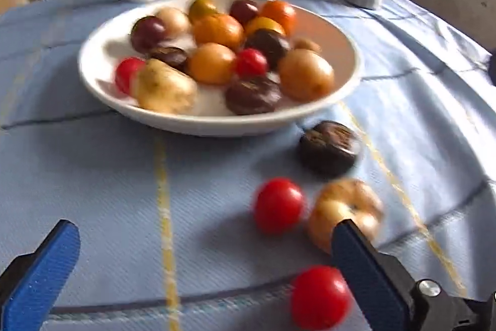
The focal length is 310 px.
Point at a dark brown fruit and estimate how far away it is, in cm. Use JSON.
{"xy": [255, 95], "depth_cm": 21.3}
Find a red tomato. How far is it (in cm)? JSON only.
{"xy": [322, 299], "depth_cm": 11.1}
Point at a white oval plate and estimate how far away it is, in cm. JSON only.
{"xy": [107, 45], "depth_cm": 29.2}
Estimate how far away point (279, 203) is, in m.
0.15
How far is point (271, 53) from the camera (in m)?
0.25
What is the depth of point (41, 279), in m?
0.08
